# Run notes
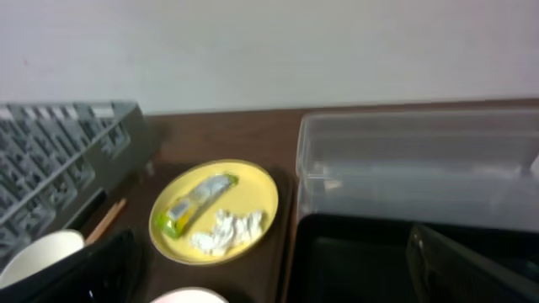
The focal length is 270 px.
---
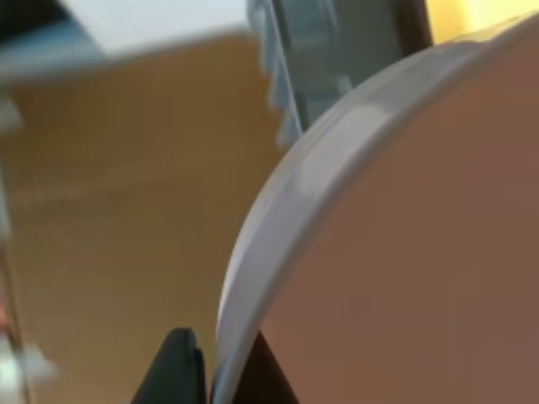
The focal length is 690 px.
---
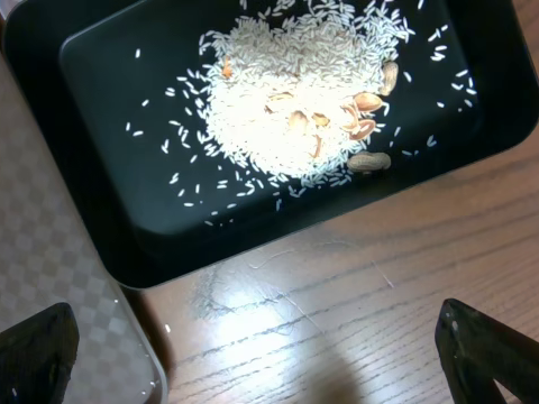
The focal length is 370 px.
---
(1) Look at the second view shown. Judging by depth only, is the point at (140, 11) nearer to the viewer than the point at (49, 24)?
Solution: yes
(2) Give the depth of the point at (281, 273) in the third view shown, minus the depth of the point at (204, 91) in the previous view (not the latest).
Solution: -90.6 cm
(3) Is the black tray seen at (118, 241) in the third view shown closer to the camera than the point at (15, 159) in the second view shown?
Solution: yes
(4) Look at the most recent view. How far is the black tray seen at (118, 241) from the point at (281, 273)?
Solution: around 11.7 cm
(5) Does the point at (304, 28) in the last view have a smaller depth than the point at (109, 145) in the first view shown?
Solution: yes
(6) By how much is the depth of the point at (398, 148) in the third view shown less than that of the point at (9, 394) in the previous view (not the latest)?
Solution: 94.0 cm
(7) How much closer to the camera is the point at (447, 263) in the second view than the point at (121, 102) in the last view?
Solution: 11.8 cm
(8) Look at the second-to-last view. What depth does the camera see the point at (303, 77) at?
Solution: around 49.8 cm
